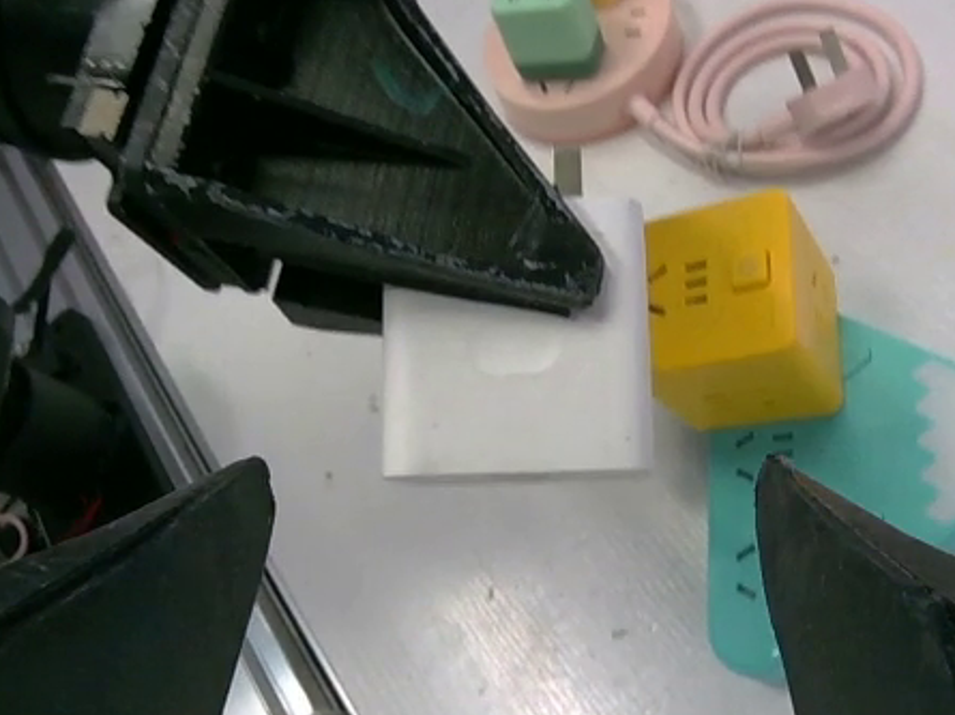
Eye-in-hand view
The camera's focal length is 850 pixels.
How far is the plug located at (853, 91) laterally from where the fingertips are?
Right 13.3 cm

how far is the yellow cube located at (743, 284) off the gripper centerline, left or right?
Right 6.9 cm

How far in front of the end effector tip, along its axis, is the white adapter block?
2.0 cm

What is the projected distance from the fingertips to the plug located at (853, 91) along the approach direction?
23.3 cm

tcp to the yellow cube located at (743, 284) along the approach axis, how far
11.1 cm

